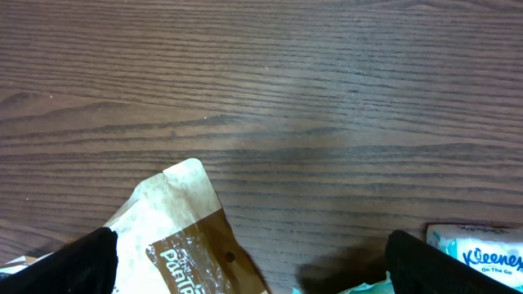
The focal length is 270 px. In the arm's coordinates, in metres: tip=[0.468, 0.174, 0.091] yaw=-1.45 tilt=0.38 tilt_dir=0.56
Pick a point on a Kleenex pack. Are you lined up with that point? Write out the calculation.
Kleenex pack: pixel (485, 247)
Going straight down, the gripper lands at: (282, 184)
Gap right in the picture ~ 0.114 m
Gap up in the picture ~ -0.024 m
Picture right, in the arm's axes = (cos(yaw), sin(yaw)) = (cos(-1.45), sin(-1.45)) = (0.121, -0.993)
Picture up, in the arm's axes = (-sin(yaw), cos(yaw)) = (0.993, 0.121)
Move = gap right * picture right + gap up * picture up = 0.114 * (0.121, -0.993) + (-0.024) * (0.993, 0.121) = (-0.010, -0.116) m
Target = tip + move = (0.468, 0.174) + (-0.010, -0.116) = (0.458, 0.058) m
Length of the move = sqrt((-0.010)**2 + (-0.116)**2) = 0.116 m
Lined up (within 0.02 m)? 0.116 >= 0.02, so no
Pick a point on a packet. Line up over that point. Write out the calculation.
Packet: pixel (182, 256)
Going straight down, the gripper lands at: (282, 184)
Gap right in the picture ~ -0.066 m
Gap up in the picture ~ -0.049 m
Picture right, in the arm's axes = (cos(yaw), sin(yaw)) = (cos(-1.45), sin(-1.45)) = (0.121, -0.993)
Picture up, in the arm's axes = (-sin(yaw), cos(yaw)) = (0.993, 0.121)
Move = gap right * picture right + gap up * picture up = -0.066 * (0.121, -0.993) + (-0.049) * (0.993, 0.121) = (-0.057, 0.060) m
Target = tip + move = (0.468, 0.174) + (-0.057, 0.060) = (0.411, 0.234) m
Length of the move = sqrt((-0.057)**2 + 0.060**2) = 0.083 m
Lined up before the move (within 0.02 m)? 0.083 >= 0.02, so no
